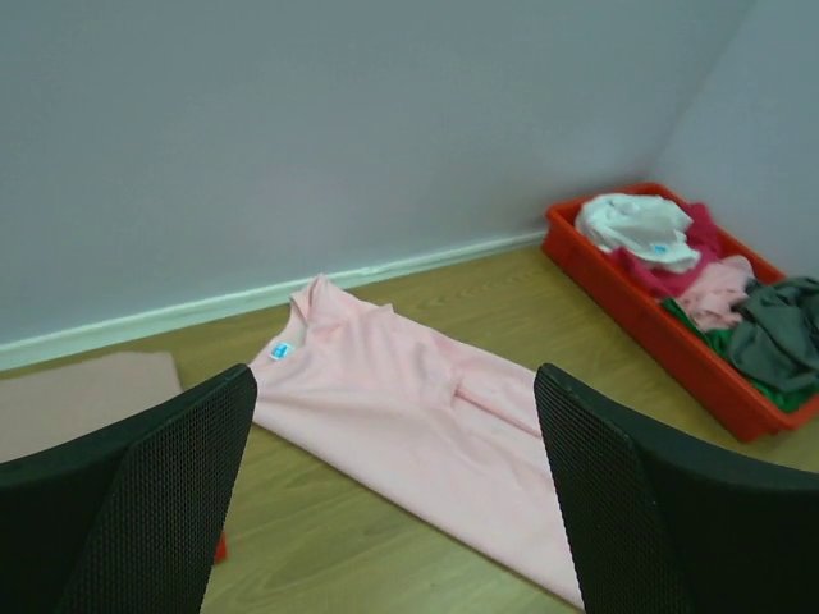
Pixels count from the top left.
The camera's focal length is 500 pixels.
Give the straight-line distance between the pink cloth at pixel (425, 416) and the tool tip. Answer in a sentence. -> The gap between the jaw tips and the pink cloth at pixel (425, 416) is about 430 mm.
